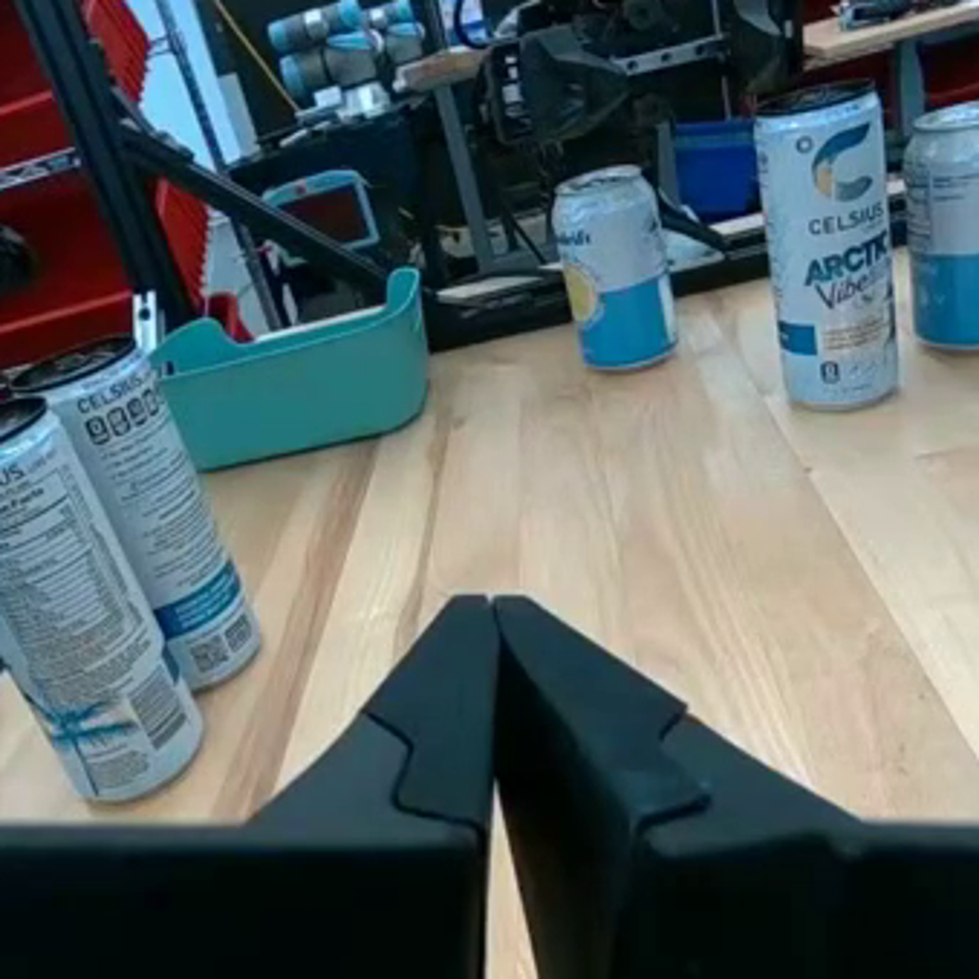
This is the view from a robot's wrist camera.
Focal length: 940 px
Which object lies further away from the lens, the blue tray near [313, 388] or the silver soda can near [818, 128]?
blue tray
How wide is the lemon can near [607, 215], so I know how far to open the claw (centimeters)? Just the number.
6.4
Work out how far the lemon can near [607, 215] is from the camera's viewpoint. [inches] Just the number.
22.6
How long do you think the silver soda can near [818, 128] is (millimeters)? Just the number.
160
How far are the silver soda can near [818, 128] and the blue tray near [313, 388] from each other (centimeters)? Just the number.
33.9
